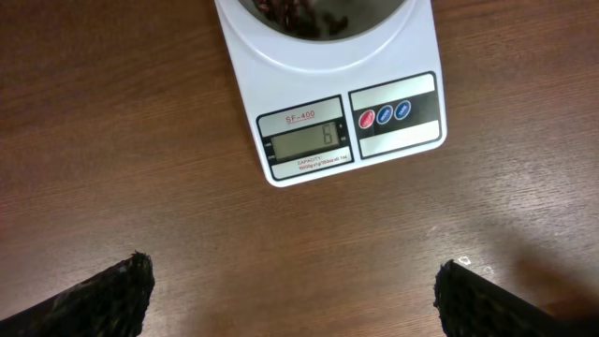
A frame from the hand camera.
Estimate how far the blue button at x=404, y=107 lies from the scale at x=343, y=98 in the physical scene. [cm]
Estimated: 4.9 cm.
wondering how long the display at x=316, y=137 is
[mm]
51 mm, roughly.
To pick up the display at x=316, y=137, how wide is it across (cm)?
It's about 1.9 cm across.
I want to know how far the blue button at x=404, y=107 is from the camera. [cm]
I'd say 23.8 cm.
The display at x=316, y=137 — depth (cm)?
Maybe 24.2 cm.
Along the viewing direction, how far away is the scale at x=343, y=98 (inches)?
I'd estimate 9.2 in.
